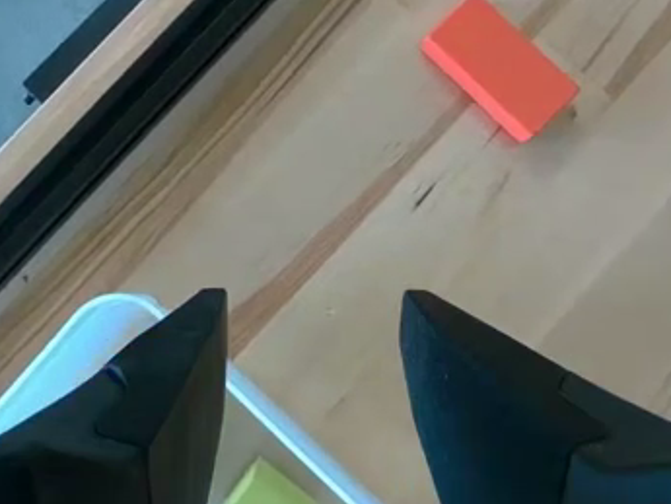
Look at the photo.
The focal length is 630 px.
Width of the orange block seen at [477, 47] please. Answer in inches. 1.3 inches
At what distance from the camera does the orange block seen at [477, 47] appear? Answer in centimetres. 26.2 centimetres
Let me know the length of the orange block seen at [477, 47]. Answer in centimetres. 6.0 centimetres
